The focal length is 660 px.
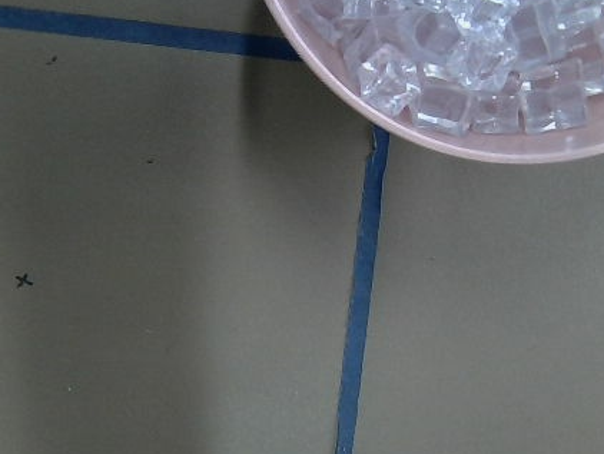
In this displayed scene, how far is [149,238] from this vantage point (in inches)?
12.97

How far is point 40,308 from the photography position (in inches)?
13.07

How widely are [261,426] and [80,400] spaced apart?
92mm

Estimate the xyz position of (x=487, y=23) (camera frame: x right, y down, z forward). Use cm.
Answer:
(7.3, -8.0, 26.2)

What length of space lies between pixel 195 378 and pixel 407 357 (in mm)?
108

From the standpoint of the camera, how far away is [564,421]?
1.107ft

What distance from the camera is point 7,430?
33.6 cm

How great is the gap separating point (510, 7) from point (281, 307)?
0.172 m

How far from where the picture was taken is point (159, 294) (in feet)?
1.088

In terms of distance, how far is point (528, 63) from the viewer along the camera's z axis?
0.875 ft

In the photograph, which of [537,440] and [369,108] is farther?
[537,440]

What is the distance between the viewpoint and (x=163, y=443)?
337 millimetres

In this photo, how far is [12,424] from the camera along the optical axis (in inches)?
13.24

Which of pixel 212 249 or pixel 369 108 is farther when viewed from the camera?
pixel 212 249

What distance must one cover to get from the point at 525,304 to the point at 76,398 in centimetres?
23.3

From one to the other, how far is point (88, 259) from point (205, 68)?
11.0cm

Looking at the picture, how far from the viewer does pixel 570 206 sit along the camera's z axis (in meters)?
0.329

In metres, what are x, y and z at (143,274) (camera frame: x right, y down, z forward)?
(-0.078, 0.024, 0.331)

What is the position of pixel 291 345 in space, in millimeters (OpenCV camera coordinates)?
(-5, 60, 334)

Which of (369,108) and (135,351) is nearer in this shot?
(369,108)

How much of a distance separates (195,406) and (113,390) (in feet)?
0.137
